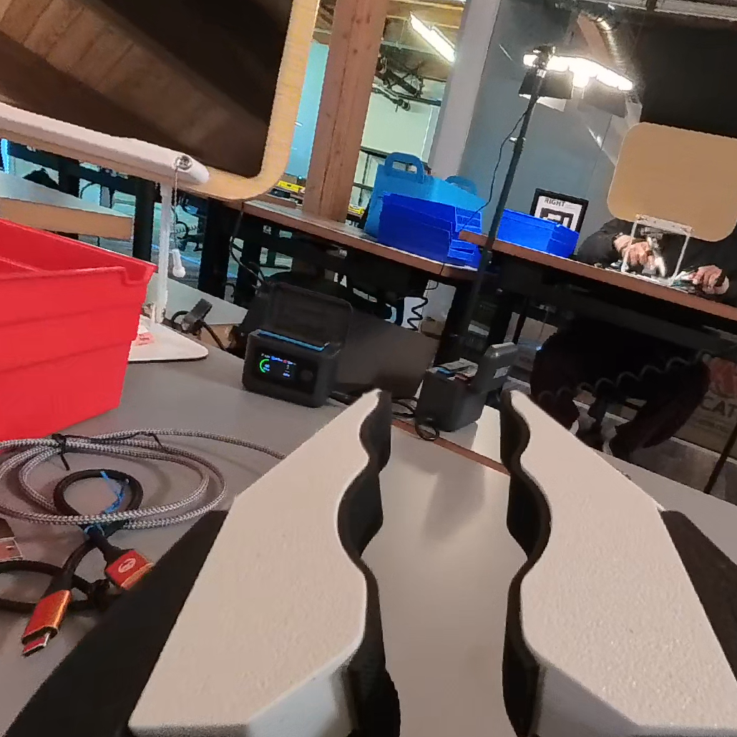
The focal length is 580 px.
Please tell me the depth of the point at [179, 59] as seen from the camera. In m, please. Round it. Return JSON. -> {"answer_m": 0.6}
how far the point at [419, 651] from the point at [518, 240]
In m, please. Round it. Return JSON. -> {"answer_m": 1.9}
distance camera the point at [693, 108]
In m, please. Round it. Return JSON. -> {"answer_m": 1.4}
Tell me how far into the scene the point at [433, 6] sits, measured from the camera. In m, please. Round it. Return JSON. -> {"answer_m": 4.3}
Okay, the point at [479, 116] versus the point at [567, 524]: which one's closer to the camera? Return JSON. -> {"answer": "point at [567, 524]"}
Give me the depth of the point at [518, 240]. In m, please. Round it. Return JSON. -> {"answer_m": 2.0}
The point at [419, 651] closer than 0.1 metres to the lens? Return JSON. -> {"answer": false}
